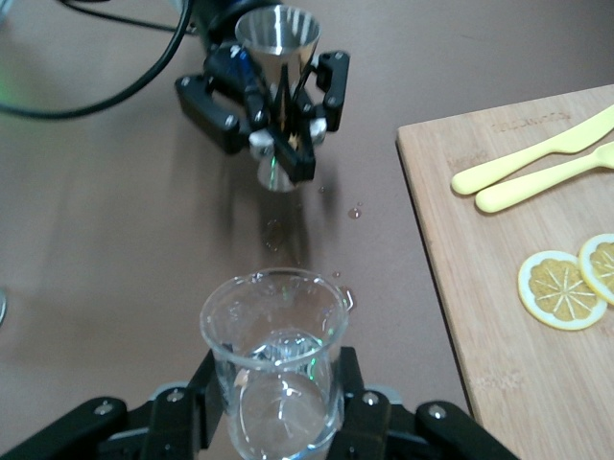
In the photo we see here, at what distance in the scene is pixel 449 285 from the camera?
285 millimetres

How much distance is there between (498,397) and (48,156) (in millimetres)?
536

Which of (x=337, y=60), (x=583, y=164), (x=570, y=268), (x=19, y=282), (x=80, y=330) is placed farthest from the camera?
(x=19, y=282)

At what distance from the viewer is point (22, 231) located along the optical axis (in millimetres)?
409

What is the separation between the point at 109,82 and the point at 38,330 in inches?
13.04

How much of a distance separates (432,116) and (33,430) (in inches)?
18.19

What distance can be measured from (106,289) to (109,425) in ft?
0.953

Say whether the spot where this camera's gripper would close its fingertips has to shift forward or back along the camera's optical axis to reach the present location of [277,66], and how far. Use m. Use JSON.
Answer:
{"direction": "forward", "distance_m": 0.054}

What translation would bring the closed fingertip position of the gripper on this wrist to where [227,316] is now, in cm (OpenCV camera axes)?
(-2.6, -2.1, 0.3)

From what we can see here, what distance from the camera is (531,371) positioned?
24.9 centimetres

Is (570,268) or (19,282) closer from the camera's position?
(570,268)

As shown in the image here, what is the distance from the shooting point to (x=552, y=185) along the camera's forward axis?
0.972 feet

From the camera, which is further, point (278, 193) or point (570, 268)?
point (278, 193)

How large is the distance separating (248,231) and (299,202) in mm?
56

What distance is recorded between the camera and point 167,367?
31.2 cm

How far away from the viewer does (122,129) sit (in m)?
0.453

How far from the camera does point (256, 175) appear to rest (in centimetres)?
38.5

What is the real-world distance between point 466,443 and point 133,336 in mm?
309

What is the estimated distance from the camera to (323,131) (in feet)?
0.752

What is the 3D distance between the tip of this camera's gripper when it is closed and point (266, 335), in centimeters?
1.6

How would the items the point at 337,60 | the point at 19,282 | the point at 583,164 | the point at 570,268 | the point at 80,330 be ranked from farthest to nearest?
the point at 19,282 > the point at 80,330 > the point at 583,164 > the point at 570,268 > the point at 337,60

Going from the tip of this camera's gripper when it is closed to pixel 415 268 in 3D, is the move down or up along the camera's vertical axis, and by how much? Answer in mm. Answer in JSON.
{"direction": "up", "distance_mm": 28}

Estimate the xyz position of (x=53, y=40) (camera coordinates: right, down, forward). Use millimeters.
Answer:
(-398, -296, 571)

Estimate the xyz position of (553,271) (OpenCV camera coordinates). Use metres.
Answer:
(0.180, 0.030, 0.272)

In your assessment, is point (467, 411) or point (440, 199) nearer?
point (467, 411)

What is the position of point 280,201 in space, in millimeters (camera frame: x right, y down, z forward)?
(-28, -29, 366)

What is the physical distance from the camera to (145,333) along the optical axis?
1.080 ft
